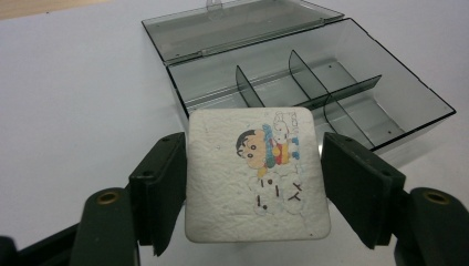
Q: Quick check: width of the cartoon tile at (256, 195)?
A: 5.2 cm.
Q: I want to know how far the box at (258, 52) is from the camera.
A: 22.3 cm.
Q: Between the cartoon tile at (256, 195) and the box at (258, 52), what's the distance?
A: 16.5 cm.
